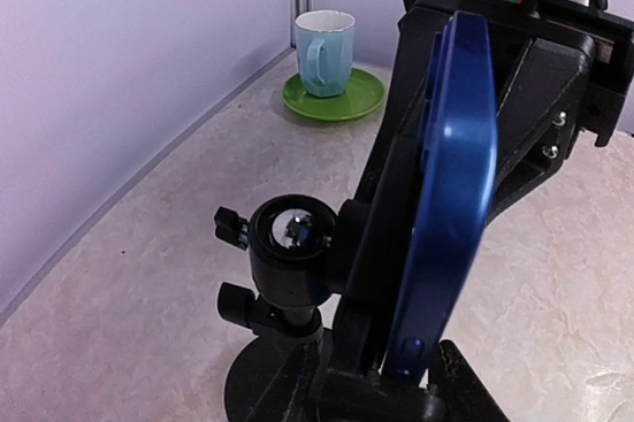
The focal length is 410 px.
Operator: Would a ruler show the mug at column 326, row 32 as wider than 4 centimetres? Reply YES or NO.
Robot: YES
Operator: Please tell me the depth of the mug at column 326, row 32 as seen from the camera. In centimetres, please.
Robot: Measured from the camera, the mug at column 326, row 32 is 50.2 centimetres away.
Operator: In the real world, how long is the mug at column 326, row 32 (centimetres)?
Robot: In real life, the mug at column 326, row 32 is about 12.6 centimetres long.
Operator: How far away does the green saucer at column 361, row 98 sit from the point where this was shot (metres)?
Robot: Relative to the camera, the green saucer at column 361, row 98 sits at a depth of 0.586 metres.
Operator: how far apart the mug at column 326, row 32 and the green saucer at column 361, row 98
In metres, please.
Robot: In the real scene, the mug at column 326, row 32 and the green saucer at column 361, row 98 are separated by 0.120 metres, point to point.
